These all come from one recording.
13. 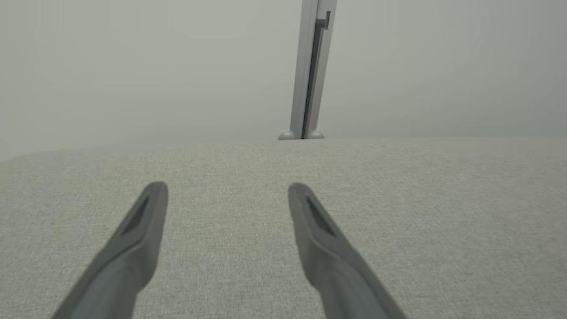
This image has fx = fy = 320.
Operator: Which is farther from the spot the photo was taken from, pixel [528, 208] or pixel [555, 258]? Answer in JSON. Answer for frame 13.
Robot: {"value": "pixel [528, 208]"}
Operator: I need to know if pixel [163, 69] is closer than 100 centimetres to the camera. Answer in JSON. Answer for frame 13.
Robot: {"value": true}
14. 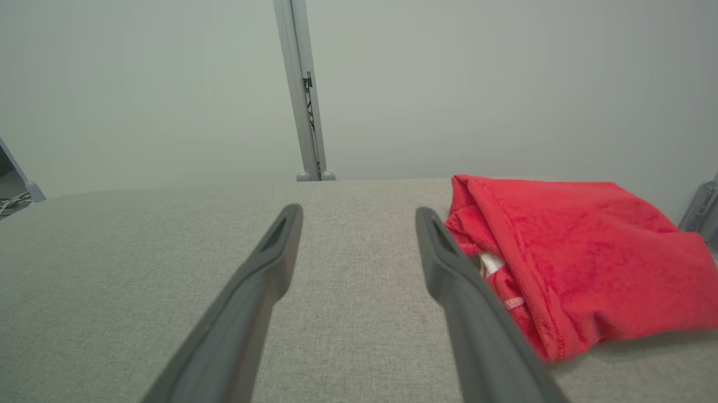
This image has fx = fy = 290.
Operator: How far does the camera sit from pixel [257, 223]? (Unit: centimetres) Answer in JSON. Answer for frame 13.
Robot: {"value_cm": 28.7}
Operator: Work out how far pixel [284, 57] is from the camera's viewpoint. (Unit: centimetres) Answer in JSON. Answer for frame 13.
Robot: {"value_cm": 68.9}
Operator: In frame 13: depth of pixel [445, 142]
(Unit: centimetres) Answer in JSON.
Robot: {"value_cm": 47.5}
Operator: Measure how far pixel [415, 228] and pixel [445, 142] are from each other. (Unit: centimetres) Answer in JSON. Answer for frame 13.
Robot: {"value_cm": 22.7}
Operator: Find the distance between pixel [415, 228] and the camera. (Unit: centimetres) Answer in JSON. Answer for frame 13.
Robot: {"value_cm": 29.5}
